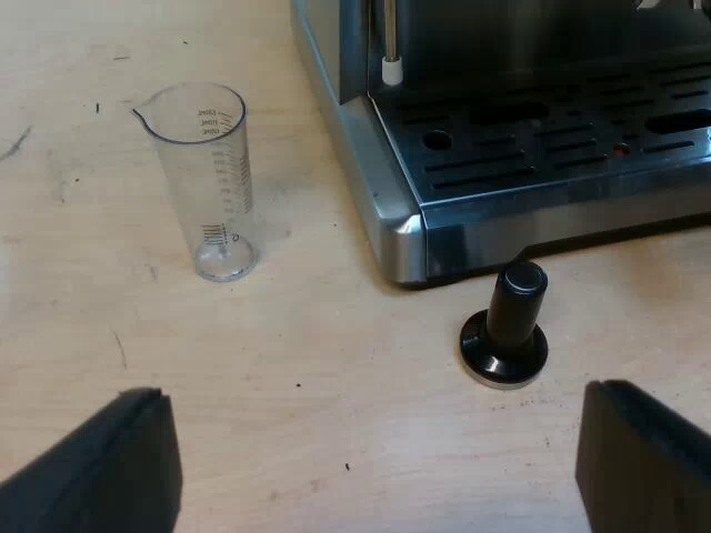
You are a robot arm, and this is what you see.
### How long would a straight line from point column 41, row 452 to point column 300, row 247 be (inches)?
Around 7.5 inches.

### Which one is closer up, point column 672, row 500 or point column 41, row 452?
Point column 672, row 500 is the nearer one.

### Please tell me the depth of point column 599, row 79 as seen from the camera. [inches]
Close to 18.6 inches.

